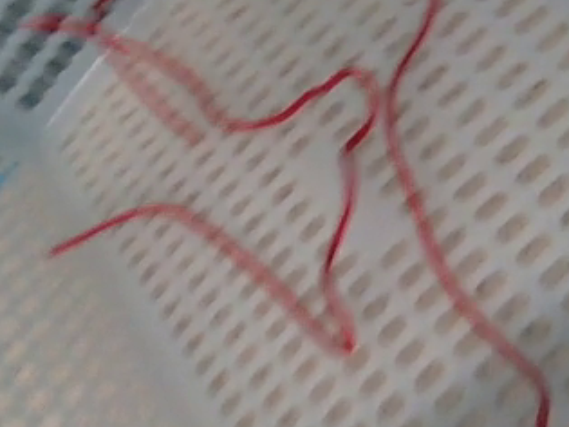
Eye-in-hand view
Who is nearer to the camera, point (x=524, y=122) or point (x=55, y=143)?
point (x=524, y=122)
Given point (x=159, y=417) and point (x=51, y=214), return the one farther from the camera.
point (x=51, y=214)
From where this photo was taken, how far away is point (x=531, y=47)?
about 0.235 m
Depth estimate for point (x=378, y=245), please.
about 0.241 m
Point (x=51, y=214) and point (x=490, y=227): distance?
about 0.182 m
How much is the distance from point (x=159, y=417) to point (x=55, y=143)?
about 0.142 m
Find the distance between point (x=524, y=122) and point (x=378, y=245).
about 0.058 m
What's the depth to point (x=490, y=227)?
about 0.226 m
